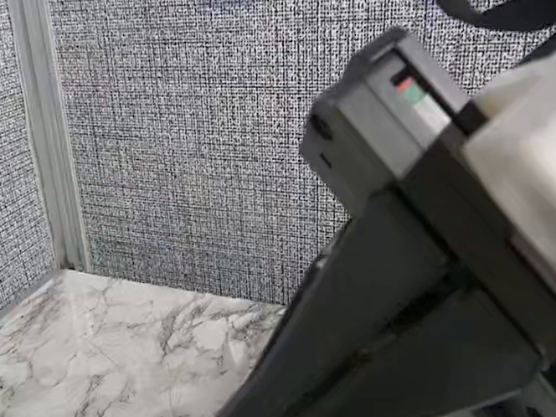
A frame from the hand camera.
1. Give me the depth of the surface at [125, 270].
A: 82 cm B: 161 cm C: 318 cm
A
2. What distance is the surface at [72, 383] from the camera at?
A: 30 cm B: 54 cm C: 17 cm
B
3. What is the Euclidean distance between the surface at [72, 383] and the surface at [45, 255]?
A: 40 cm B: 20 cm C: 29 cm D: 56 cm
C
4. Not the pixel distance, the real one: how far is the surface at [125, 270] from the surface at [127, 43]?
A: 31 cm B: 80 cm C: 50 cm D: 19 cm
A
